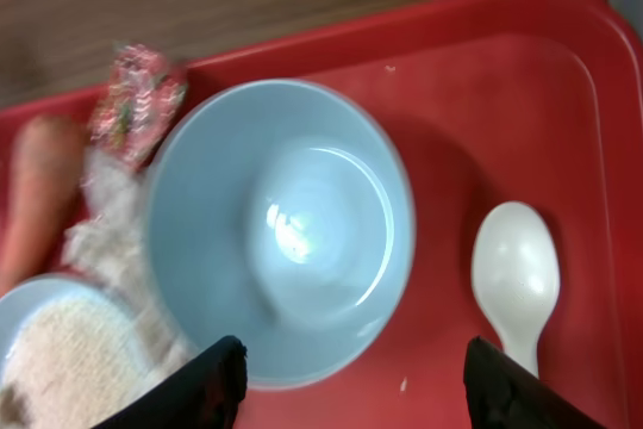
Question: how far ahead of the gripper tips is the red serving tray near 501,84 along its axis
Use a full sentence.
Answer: The remaining forward travel before the fingers are even with the red serving tray near 501,84 is 10.7 centimetres.

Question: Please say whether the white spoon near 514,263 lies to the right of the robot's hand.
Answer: yes

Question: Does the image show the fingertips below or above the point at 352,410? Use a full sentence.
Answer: The fingertips appear above the point at 352,410 in the image.

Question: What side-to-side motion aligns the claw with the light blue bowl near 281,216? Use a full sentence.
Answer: Taken left-right from the claw, the light blue bowl near 281,216 is located 3.7 centimetres left.

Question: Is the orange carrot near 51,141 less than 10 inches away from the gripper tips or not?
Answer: yes

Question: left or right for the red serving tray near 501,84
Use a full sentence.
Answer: Compared with the jaws, the red serving tray near 501,84 is off to the right.

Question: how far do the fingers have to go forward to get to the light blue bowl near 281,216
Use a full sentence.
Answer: The forward offset of the light blue bowl near 281,216 from the gripper's fingertips along the tool axis is 10.7 centimetres.

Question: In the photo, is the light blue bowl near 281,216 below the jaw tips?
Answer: No.

